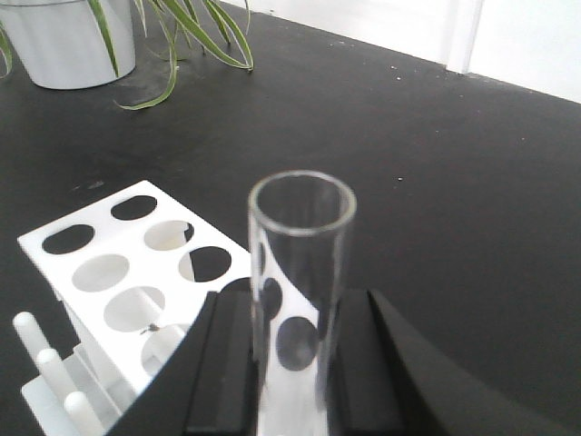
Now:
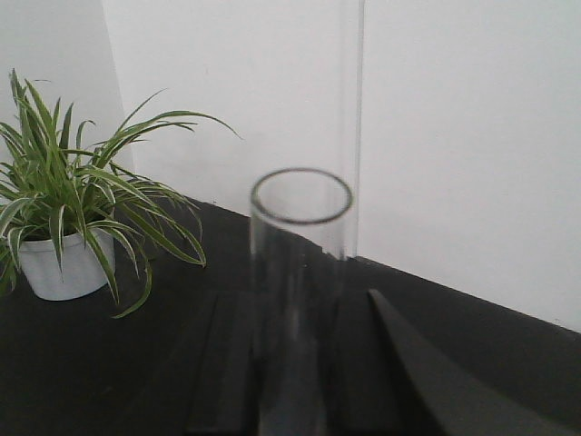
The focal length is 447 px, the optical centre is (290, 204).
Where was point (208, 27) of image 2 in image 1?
out of view
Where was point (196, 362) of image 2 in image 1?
on the gripper
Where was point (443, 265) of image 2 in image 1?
out of view
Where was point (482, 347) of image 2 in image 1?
out of view
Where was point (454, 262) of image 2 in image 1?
out of view
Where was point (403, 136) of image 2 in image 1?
out of view
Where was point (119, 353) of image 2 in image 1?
[123, 148]
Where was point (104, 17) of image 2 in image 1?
out of view
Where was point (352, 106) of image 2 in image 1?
out of view
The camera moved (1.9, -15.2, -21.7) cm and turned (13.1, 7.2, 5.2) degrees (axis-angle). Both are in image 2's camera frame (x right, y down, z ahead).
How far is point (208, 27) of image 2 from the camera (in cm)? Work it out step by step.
Match in image 1: out of view, so can't triangulate
Depth ≈ 91.9 cm
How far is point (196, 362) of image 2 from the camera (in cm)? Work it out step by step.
Match in image 1: it moves with the camera, so can't triangulate
Depth ≈ 9.1 cm
